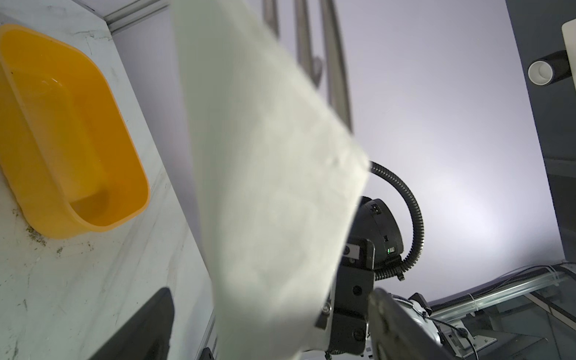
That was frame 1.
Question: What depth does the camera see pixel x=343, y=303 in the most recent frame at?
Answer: 180mm

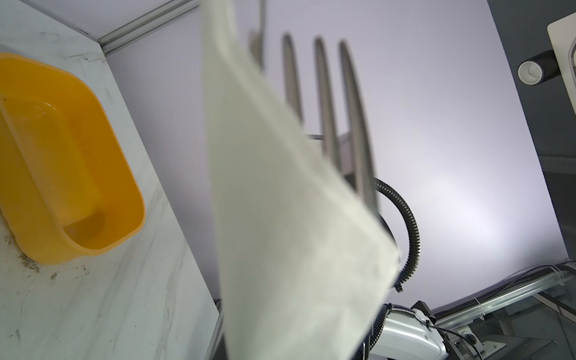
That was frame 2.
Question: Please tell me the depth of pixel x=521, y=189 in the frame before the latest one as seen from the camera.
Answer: 723mm

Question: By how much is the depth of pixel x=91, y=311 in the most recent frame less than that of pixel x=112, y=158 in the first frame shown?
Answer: 67mm

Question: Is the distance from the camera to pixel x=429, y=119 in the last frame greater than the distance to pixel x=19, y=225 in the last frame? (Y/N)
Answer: Y

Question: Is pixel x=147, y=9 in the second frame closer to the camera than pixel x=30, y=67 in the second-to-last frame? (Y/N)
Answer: N

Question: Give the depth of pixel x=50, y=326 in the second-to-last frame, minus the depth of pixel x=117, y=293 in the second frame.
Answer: -109mm

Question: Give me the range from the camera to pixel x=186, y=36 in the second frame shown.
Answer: 627mm

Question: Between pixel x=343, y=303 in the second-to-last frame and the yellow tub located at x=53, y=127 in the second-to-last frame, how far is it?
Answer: 437mm

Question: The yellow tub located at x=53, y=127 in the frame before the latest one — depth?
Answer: 338mm

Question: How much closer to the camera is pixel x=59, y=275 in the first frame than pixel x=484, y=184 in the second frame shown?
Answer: 427mm

